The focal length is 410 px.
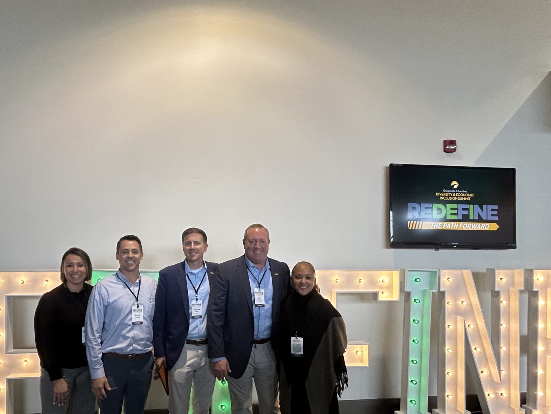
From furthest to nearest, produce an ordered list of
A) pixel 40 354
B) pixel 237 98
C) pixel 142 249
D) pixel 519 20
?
pixel 519 20
pixel 237 98
pixel 142 249
pixel 40 354

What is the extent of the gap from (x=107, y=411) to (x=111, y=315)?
1.92ft

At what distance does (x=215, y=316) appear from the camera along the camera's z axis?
2436 mm

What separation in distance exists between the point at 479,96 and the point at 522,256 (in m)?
1.60

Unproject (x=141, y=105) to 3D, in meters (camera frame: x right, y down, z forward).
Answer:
(-1.17, -0.86, 3.57)

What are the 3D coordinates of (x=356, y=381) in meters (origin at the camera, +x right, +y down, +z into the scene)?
(0.72, 1.60, 3.68)

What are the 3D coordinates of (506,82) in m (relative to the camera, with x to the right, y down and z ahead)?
(2.20, -1.17, 4.40)

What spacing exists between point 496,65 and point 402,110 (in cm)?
109

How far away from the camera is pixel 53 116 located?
3.40 m

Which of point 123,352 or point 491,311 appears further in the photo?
point 491,311

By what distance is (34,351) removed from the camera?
2.80 meters

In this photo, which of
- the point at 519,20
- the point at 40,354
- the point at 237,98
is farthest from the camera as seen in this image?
the point at 519,20

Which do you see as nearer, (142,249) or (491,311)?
(142,249)

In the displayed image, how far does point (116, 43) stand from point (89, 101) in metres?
0.55

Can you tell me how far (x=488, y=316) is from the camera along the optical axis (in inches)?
160

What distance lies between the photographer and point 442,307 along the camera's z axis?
139 inches

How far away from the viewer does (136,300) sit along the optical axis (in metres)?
2.35

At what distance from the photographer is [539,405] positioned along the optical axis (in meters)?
3.63

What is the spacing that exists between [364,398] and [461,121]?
2762 millimetres

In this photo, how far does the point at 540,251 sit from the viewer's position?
426 cm

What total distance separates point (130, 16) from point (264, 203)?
1975 mm

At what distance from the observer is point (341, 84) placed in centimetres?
400

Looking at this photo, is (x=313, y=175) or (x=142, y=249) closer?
(x=142, y=249)
